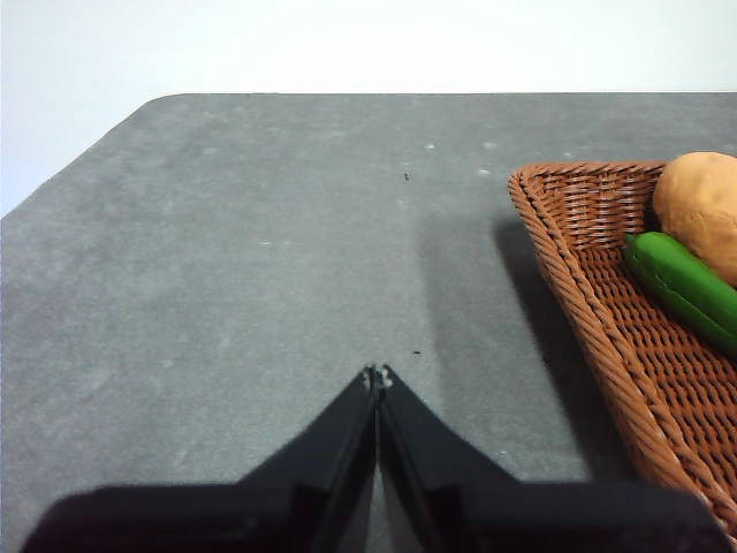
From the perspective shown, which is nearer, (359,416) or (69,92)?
(359,416)

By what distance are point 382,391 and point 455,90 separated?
2.241 feet

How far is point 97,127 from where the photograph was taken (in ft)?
2.41

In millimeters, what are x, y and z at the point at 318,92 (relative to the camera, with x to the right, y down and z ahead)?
(-82, -257, 730)

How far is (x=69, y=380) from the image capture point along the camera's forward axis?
0.28m

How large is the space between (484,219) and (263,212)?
0.610 ft

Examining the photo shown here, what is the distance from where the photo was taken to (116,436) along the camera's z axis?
254 mm

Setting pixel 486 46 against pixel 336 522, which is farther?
pixel 486 46

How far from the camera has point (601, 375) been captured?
0.696 ft

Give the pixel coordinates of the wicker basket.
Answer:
(599, 301)

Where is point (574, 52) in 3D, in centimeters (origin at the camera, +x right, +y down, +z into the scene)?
(26.2, -30.0, 70.1)

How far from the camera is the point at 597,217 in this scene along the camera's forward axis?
0.38m

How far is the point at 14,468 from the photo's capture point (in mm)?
239

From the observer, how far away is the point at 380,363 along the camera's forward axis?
0.967 feet

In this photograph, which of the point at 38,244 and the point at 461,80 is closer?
the point at 38,244

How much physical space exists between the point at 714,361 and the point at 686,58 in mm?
594

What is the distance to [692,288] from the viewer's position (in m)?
0.29

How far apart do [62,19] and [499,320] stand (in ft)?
2.23
